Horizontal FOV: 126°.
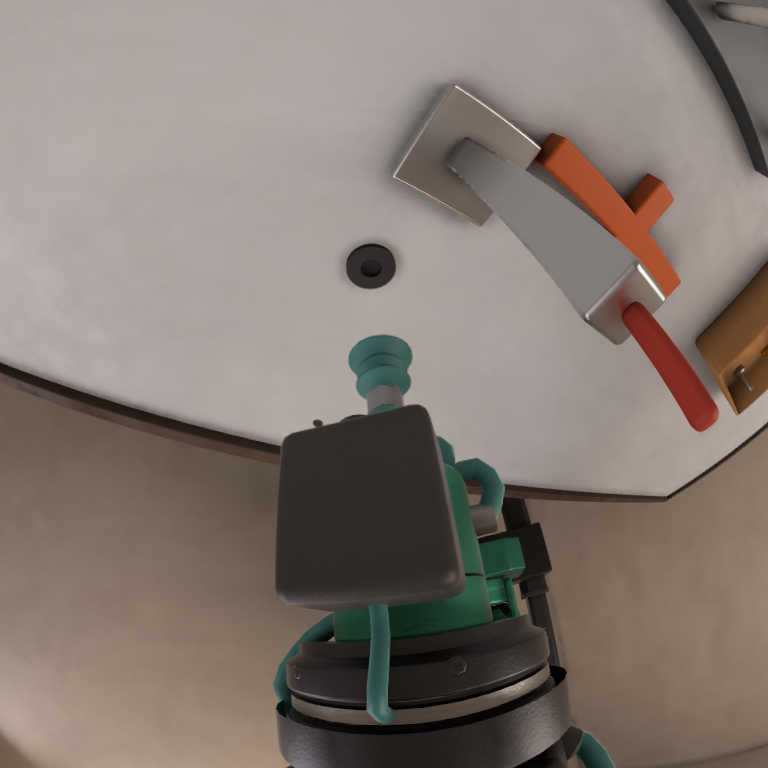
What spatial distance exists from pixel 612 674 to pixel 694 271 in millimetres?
2588

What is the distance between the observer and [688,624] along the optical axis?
3.635ft

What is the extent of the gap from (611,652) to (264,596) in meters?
2.16

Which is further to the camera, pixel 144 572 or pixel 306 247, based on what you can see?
pixel 144 572

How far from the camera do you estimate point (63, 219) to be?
129mm

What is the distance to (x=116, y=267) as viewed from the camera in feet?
0.54

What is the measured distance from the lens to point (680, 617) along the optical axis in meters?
1.18

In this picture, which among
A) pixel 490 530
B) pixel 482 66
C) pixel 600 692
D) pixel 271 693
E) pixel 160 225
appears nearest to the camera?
pixel 490 530

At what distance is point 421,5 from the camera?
86 mm

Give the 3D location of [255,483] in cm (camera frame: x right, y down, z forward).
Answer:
(-64.9, 50.3, 164.0)

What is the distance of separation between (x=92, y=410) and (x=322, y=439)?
0.31 m

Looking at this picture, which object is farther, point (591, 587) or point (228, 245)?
point (591, 587)

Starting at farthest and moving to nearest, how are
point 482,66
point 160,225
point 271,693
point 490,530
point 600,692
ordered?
point 600,692 > point 271,693 > point 160,225 > point 482,66 > point 490,530

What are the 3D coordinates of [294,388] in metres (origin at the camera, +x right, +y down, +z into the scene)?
(-0.069, 0.003, 0.264)

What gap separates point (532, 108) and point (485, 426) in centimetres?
27.5

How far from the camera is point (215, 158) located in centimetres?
13.2

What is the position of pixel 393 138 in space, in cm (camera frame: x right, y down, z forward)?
(0.4, -11.6, 13.7)

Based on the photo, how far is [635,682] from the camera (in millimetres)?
1190

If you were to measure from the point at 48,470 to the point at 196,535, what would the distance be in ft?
2.64

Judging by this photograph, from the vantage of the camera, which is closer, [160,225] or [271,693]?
[160,225]

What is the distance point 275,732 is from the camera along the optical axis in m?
0.89

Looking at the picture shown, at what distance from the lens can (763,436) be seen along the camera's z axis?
3.553 feet

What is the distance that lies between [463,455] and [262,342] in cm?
24.9
